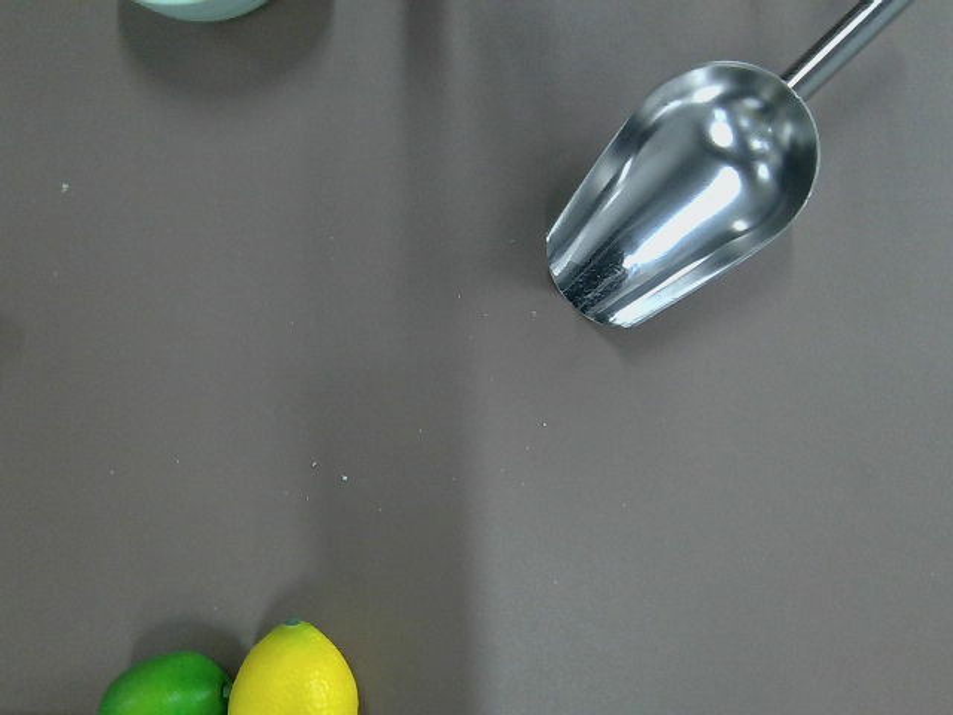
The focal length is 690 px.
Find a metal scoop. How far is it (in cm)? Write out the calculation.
Location: (684, 185)
Edges: (664, 83), (801, 207)
Apparent size = √((801 − 664)² + (207 − 83)²) = 185 px
Actual size ≈ 9.5 cm
Depth = focal length × actual size / apparent size = 690 × 9.5 / 185 = 35.4 cm
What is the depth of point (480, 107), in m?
0.401
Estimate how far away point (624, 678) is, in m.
0.380
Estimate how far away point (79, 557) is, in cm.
40.9
